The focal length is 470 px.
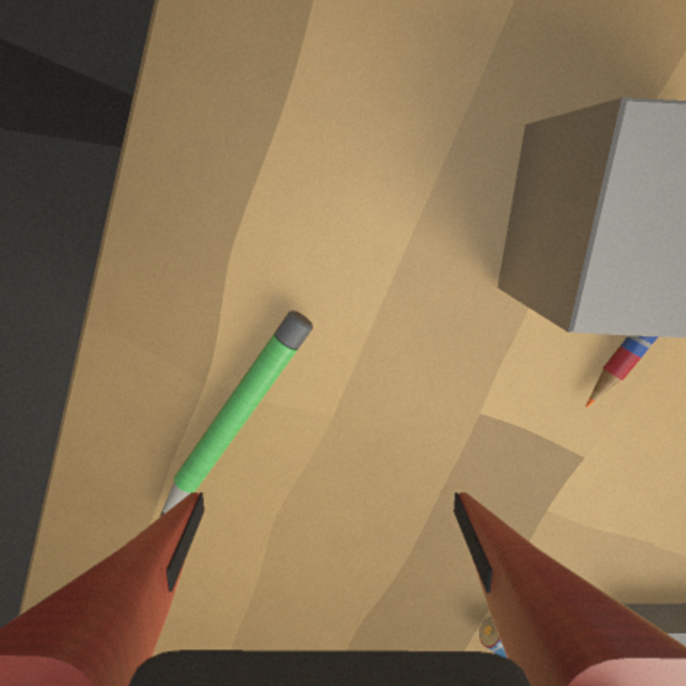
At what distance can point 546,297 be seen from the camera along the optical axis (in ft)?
0.467

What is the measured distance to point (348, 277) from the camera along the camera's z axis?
179 millimetres

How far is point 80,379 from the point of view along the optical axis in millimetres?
189

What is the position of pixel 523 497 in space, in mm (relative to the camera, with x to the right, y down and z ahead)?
(82, 70, 216)

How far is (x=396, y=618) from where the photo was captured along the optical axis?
0.782ft

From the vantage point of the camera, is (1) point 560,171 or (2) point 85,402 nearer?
(1) point 560,171

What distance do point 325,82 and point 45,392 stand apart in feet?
3.899

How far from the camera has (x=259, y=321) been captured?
0.603ft

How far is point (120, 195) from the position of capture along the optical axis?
0.166 m

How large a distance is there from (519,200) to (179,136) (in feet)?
0.396

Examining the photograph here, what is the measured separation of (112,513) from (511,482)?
18.4cm

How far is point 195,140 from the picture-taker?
16.1 cm

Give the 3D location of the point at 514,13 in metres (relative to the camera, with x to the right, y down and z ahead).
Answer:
(0.055, -0.107, 0.153)

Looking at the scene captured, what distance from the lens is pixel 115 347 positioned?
0.185m

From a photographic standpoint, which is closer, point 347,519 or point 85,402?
point 85,402

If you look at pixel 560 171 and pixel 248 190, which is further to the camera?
pixel 248 190

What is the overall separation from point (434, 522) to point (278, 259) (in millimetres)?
140
